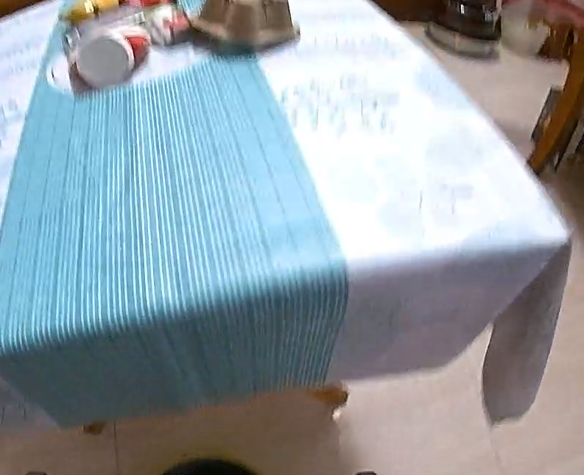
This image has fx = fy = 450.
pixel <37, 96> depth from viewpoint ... 39.0 centimeters.
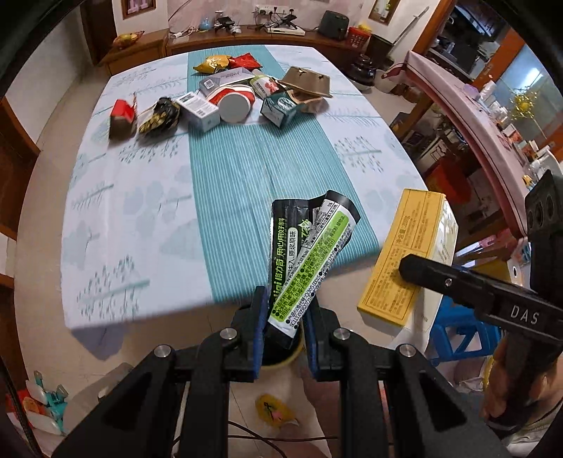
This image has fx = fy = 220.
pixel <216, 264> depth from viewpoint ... 23.5 centimeters.
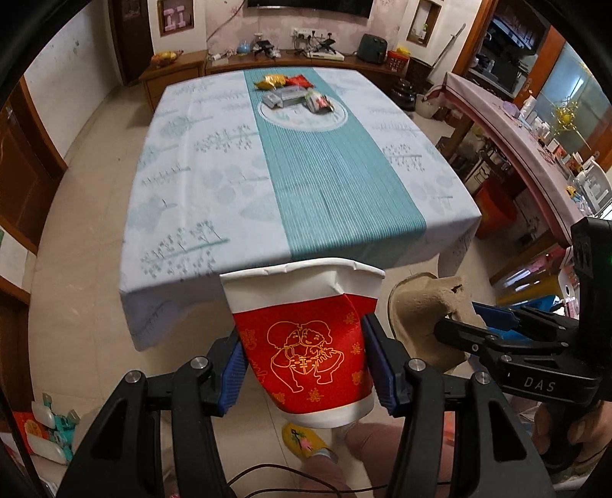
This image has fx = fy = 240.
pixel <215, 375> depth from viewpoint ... 7.0 centimeters.
